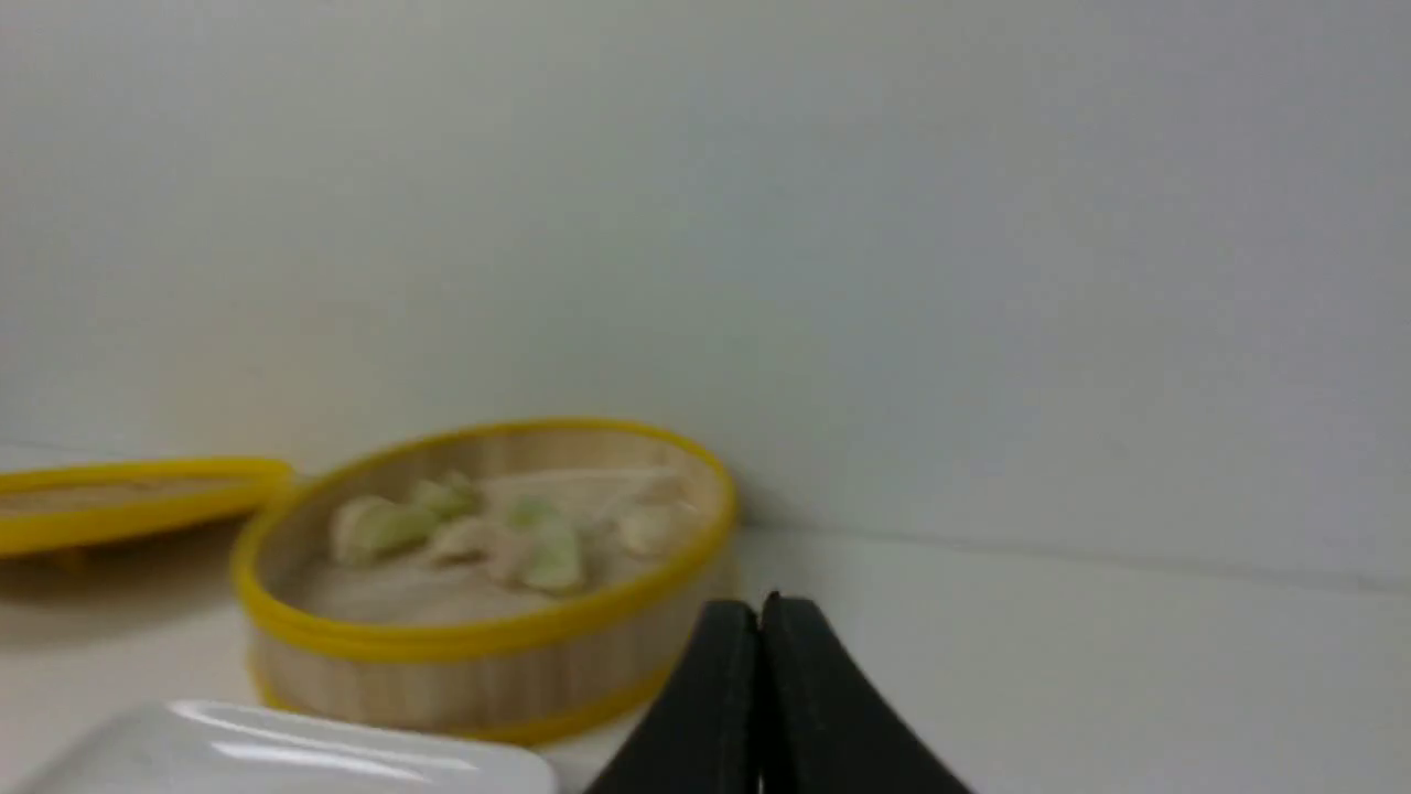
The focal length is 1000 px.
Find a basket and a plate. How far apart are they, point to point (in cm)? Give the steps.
Basket: at (485, 672), depth ~ 45.6 cm
Plate: at (287, 757), depth ~ 45.9 cm
Gap in the image plane ~ 9.9 cm
Depth gap = 45.9 - 45.6 = 0.3 cm
Total distance = sqrt(gap in the image plane**2 + depth gap**2) = sqrt(9.9**2 + 0.3**2) = 9.9 cm
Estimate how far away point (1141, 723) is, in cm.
47.5
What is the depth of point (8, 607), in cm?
60.3
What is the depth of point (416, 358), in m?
0.716
